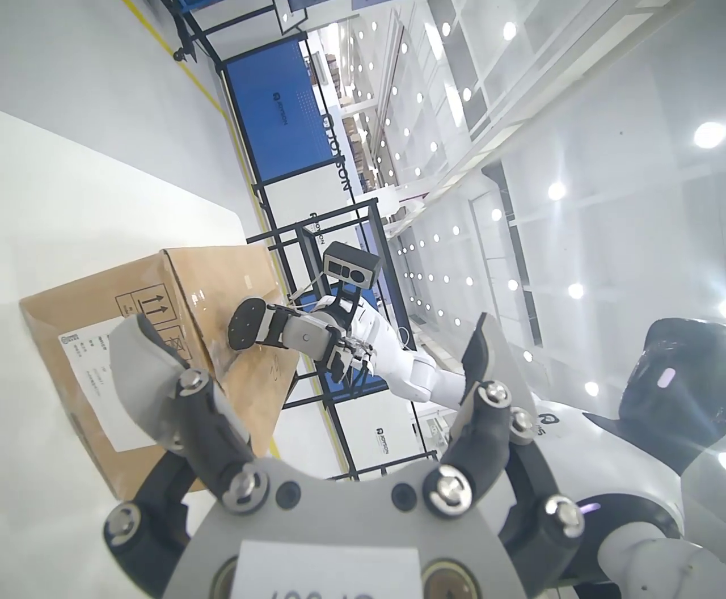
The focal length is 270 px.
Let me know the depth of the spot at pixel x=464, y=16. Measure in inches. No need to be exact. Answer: 146 inches.
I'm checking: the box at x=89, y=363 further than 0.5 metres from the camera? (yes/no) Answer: No.
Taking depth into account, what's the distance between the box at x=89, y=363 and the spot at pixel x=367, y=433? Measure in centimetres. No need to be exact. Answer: 359 centimetres.
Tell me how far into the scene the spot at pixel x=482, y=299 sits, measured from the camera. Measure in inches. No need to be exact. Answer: 220 inches.
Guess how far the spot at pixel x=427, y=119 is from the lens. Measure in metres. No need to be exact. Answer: 4.95 metres.
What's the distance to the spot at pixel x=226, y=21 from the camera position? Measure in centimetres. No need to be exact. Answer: 244 centimetres.
